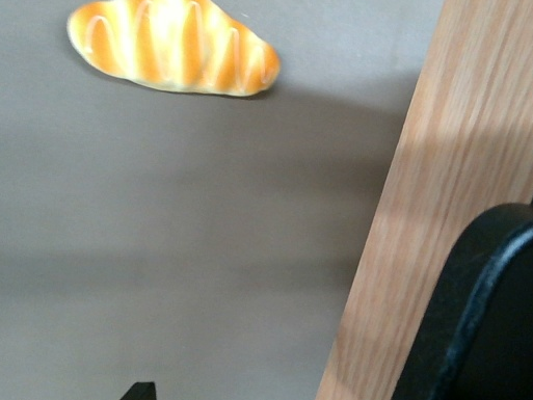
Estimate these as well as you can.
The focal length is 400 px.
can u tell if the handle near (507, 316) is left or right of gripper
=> Pretty sure it's right.
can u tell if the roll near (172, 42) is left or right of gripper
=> Pretty sure it's left.
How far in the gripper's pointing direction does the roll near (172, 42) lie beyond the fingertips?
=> About 11.9 centimetres.
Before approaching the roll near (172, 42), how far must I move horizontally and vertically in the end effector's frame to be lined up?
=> Go 6.9 centimetres left and 16.0 centimetres up.
